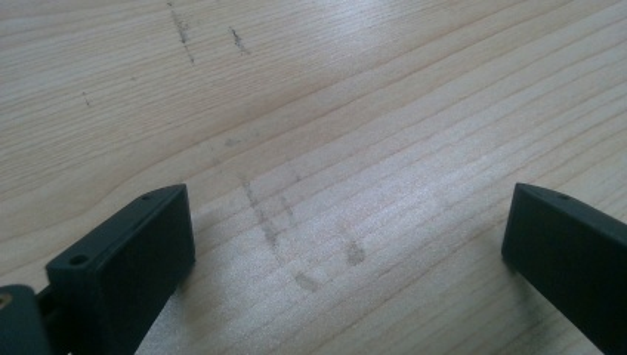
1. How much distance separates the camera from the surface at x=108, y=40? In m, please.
0.139 metres.
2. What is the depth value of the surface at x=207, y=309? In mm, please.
93 millimetres.
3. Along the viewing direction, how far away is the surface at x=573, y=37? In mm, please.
141 millimetres.
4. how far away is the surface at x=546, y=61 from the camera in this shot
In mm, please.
135 millimetres.
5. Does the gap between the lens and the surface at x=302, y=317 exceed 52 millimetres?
Yep.
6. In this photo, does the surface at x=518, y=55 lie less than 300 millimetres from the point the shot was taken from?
Yep.
